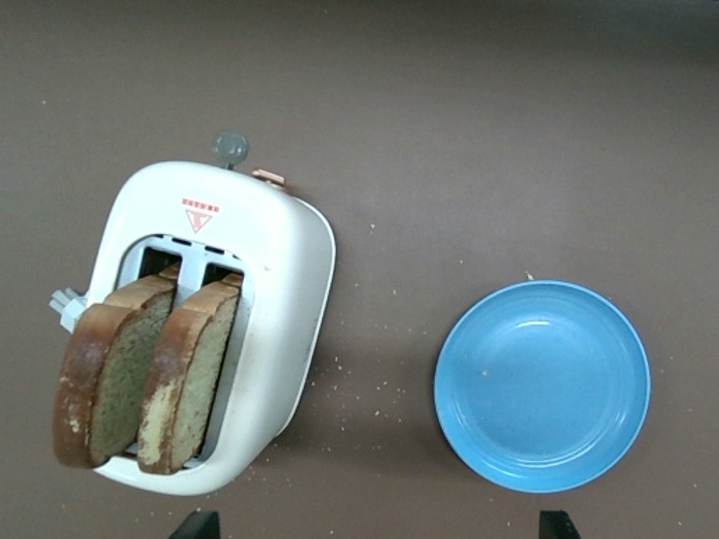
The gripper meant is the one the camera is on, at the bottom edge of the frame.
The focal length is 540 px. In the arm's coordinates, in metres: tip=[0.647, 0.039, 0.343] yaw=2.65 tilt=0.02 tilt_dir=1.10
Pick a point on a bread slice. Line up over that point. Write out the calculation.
Bread slice: at (180, 392)
Going straight down, the gripper lands at: (405, 344)
Gap right in the image ~ -0.111 m
Gap up in the image ~ 0.014 m, ignoring height (the point only appears below the landing spot because of the viewpoint)
Image right, in the arm's axes = (cos(yaw), sin(yaw)) = (cos(2.65), sin(2.65)) = (-0.882, 0.472)
Image up, in the arm's axes = (-sin(yaw), cos(yaw)) = (-0.472, -0.882)
Move = gap right * image right + gap up * image up = -0.111 * (-0.882, 0.472) + 0.014 * (-0.472, -0.882) = (0.091, -0.065) m
New position = tip + move = (0.647, 0.039) + (0.091, -0.065) = (0.738, -0.026) m
Length of the move = sqrt(0.091**2 + (-0.065)**2) = 0.112 m
Lined up to begin with (within 0.02 m)? 0.112 >= 0.02, so no
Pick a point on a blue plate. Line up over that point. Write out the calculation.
Blue plate: at (542, 368)
Going straight down, the gripper lands at: (405, 344)
Gap right in the image ~ 0.130 m
Gap up in the image ~ -0.024 m
Image right, in the arm's axes = (cos(yaw), sin(yaw)) = (cos(2.65), sin(2.65)) = (-0.882, 0.472)
Image up, in the arm's axes = (-sin(yaw), cos(yaw)) = (-0.472, -0.882)
Move = gap right * image right + gap up * image up = 0.130 * (-0.882, 0.472) + (-0.024) * (-0.472, -0.882) = (-0.103, 0.083) m
New position = tip + move = (0.647, 0.039) + (-0.103, 0.083) = (0.544, 0.122) m
Length of the move = sqrt((-0.103)**2 + 0.083**2) = 0.132 m
Lined up to begin with (within 0.02 m)? 0.132 >= 0.02, so no
